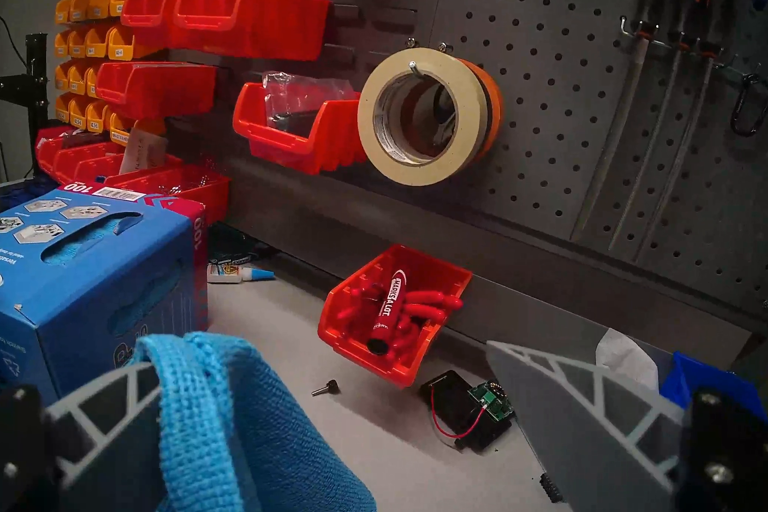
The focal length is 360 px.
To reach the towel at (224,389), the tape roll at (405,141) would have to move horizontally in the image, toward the left.
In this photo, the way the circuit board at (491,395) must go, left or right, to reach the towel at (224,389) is left.
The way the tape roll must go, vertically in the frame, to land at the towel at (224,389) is down.
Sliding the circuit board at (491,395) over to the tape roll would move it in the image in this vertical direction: up.
